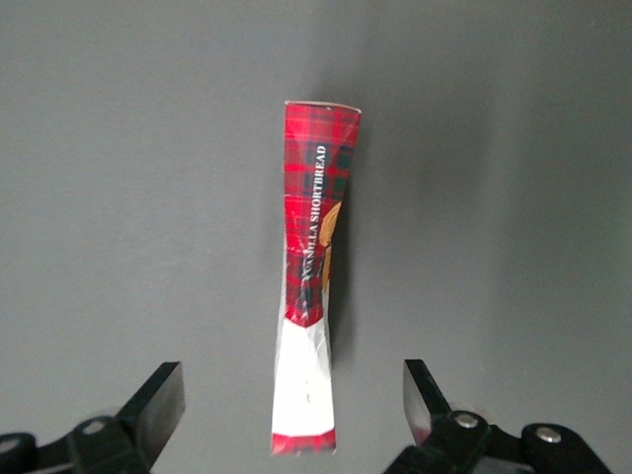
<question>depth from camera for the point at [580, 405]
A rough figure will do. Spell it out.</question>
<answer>Thirty-seven centimetres</answer>
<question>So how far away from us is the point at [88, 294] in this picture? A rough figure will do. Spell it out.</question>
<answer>Thirty-one centimetres</answer>
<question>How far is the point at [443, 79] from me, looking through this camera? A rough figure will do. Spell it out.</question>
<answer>Thirty centimetres</answer>
